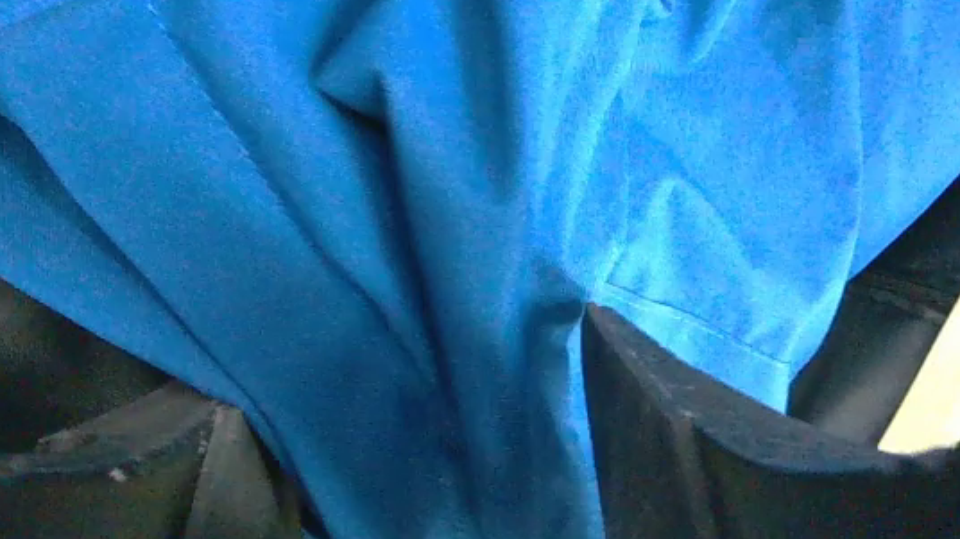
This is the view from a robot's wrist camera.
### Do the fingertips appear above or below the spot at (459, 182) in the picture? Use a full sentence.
The fingertips appear below the spot at (459, 182) in the picture.

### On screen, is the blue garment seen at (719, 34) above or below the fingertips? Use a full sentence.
In the photo, the blue garment seen at (719, 34) is above the fingertips.

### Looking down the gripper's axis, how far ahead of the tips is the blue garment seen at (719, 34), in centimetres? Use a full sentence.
To be level with the blue garment seen at (719, 34), the gripper must still advance 5.8 cm.

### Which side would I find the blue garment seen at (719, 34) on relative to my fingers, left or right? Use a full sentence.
To bring the tool in line with the blue garment seen at (719, 34), nudge it right.

